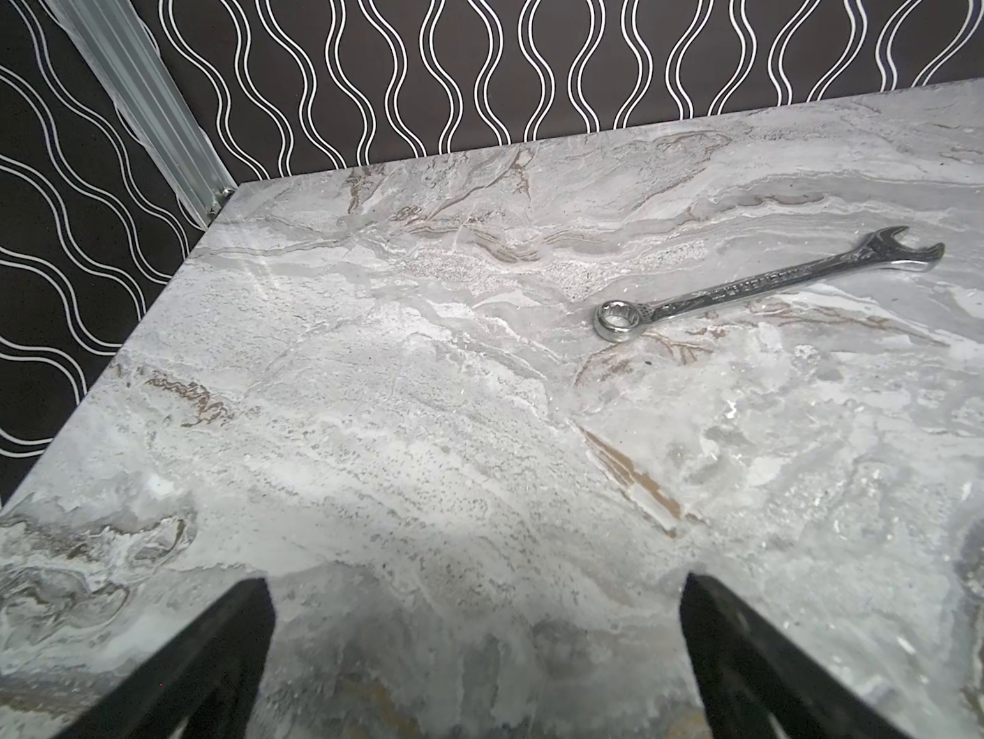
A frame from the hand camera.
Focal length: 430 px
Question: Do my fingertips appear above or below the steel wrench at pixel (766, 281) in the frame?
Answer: The fingertips appear below the steel wrench at pixel (766, 281) in the frame.

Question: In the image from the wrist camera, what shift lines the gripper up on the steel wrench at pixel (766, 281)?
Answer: Jog 15.0 centimeters to the right and 2.2 centimeters up.

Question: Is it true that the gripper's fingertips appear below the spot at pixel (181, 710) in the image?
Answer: No.

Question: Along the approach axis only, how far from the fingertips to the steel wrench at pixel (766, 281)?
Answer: The steel wrench at pixel (766, 281): 14.9 centimeters.

